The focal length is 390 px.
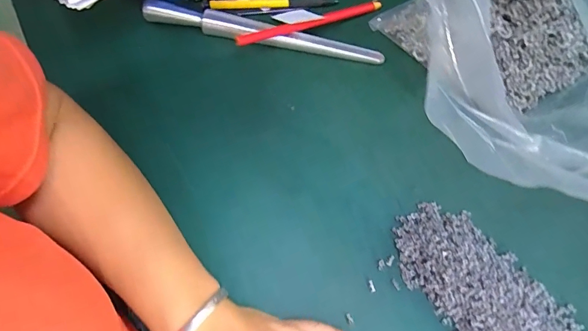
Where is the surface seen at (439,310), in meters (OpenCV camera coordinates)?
(0.120, 0.120, 0.330)

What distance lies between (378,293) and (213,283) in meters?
0.14

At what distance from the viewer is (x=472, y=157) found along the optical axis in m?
0.22

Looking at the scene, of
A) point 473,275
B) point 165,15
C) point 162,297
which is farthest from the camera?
point 165,15

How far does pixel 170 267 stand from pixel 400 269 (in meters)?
0.19

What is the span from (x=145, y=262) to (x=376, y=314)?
0.19 metres

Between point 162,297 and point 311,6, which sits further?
point 311,6

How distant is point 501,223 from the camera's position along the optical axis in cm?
35.4

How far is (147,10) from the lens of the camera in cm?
37.3

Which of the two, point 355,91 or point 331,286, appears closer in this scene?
point 331,286

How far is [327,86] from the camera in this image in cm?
38.5

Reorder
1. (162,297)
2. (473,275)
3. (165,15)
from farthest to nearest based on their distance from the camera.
(165,15), (473,275), (162,297)

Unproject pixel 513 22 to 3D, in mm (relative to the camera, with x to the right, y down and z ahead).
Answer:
(219, -143, 389)

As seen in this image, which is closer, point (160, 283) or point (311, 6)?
point (160, 283)

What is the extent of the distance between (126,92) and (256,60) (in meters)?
0.13

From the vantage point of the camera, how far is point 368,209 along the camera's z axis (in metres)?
0.36

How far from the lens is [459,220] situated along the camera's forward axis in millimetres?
354

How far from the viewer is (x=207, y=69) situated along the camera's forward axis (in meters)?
0.38

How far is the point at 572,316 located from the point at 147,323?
344 millimetres

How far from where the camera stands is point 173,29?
1.269 ft

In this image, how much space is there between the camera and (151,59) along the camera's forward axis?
1.227 feet

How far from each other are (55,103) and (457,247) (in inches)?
13.14

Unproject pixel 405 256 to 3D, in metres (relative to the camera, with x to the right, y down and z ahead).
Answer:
(0.095, 0.078, 0.339)
